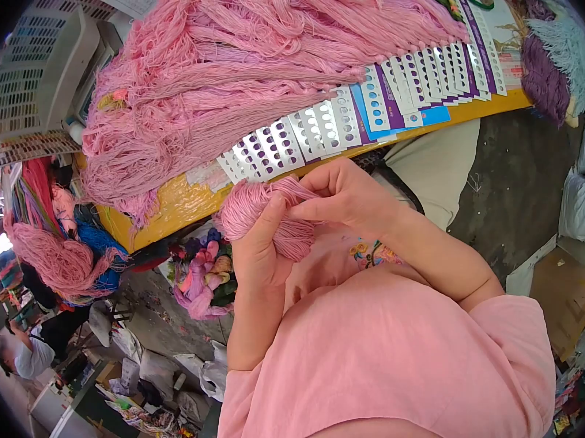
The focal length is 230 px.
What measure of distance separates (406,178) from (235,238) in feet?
1.048

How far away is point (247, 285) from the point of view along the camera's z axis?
0.217 meters

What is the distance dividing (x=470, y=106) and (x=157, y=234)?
0.639 metres

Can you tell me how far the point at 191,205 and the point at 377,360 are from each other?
373 millimetres

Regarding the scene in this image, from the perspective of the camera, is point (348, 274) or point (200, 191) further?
point (200, 191)

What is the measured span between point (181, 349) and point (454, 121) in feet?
6.776

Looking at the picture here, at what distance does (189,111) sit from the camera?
0.278 metres

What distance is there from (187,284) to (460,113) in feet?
3.489

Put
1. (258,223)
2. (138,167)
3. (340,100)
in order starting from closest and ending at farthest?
(258,223) → (340,100) → (138,167)

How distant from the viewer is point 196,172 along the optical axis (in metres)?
0.365

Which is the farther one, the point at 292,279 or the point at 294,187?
the point at 292,279

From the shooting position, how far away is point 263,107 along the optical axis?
0.934 ft

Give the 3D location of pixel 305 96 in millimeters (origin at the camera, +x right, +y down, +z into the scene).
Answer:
(17, -169, 280)

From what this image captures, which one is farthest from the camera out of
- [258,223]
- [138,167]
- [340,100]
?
[138,167]

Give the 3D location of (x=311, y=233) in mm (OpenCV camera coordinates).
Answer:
(21, 16, 247)

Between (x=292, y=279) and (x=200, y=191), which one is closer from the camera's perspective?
(x=292, y=279)

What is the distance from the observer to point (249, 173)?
1.132 feet

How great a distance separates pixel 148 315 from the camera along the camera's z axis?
1.396 meters

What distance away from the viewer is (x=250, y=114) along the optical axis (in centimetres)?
28.9

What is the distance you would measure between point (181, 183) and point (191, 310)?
2.320 ft

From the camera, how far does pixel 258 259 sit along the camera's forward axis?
0.208 meters

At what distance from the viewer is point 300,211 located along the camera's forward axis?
0.204 meters

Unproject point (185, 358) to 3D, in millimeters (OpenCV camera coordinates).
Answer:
(-915, 1180, 1500)
